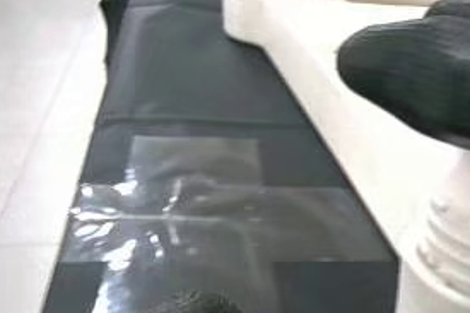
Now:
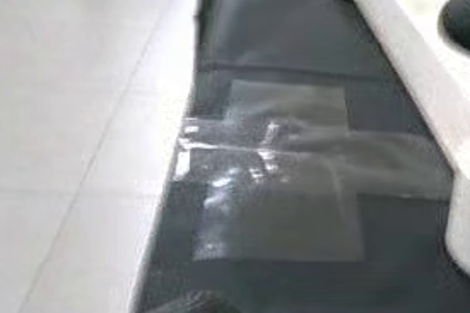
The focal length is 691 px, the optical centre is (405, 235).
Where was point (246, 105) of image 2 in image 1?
[149, 163]
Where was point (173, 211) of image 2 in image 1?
[62, 296]
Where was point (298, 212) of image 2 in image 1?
[206, 288]
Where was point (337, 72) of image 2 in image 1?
[249, 121]
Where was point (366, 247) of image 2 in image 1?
out of view
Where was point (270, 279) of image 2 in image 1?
out of view
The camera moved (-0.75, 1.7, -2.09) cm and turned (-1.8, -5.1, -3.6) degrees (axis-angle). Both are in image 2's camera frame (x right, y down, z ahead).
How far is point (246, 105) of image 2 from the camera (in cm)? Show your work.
Match in image 1: (149, 163)
Lens distortion: small
Without the rotation = (149, 163) rotated by (1.8, 5.1, 3.6) degrees = (221, 130)
Disparity in x = 221 - 246 = -25 px
Pixels from centre = 221 - 405 = -184 px
Depth = (focal length · move right - pixels from centre · move ahead) / disparity = (691 · (-0.75) - (-184) · (-2.09)) / (-25) = (-518.25 - 384.56) / (-25) = -902.81 / (-25) = 36.1 cm
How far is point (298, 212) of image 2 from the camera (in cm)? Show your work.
Match in image 1: (206, 288)
Lens distortion: small
Without the rotation = (206, 288) rotated by (1.8, 5.1, 3.6) degrees = (269, 255)
Disparity in y = 255 - 212 = 43 px
Pixels from centre = 255 - 235 = 20 px
Depth = (focal length · move down - pixels from centre · move ahead) / disparity = (691 · 1.7 - 20 · (-2.09)) / 43 = (1174.7 - (-41.8)) / 43 = 1216.5 / 43 = 28.3 cm
